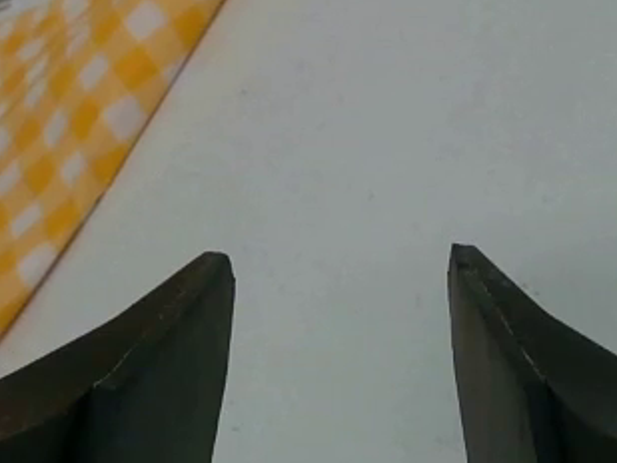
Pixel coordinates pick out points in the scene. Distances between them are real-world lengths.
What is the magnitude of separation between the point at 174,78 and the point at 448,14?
0.714 feet

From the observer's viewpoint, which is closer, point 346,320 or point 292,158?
point 346,320

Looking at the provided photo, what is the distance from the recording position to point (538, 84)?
38.2 cm

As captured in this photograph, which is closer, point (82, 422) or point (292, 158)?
point (82, 422)

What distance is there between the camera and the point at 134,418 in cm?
9.1

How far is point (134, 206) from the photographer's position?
1.696 feet

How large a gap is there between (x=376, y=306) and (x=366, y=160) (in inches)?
3.41

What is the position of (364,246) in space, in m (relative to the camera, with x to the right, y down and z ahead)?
(0.028, 0.007, 0.396)

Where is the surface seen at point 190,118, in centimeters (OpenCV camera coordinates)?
(-7.8, -7.6, 53.2)

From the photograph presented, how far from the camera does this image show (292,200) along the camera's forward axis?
43.8 centimetres

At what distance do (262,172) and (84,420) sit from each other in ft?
1.274

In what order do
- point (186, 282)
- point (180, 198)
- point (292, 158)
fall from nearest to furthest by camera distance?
point (186, 282) → point (292, 158) → point (180, 198)

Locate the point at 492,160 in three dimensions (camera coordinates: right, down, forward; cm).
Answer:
(8.9, -3.5, 37.7)

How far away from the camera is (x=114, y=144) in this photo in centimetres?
55.0

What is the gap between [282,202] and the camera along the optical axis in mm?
442

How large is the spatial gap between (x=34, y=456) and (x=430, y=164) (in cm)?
34.4

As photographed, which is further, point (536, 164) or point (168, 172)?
point (168, 172)

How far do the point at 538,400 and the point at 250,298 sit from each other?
346mm

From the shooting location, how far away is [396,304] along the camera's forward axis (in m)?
0.370

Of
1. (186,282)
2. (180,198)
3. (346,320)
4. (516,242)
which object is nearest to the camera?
(186,282)

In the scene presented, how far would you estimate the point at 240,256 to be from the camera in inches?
17.29

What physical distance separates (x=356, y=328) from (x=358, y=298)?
0.050 ft

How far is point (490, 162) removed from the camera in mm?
377
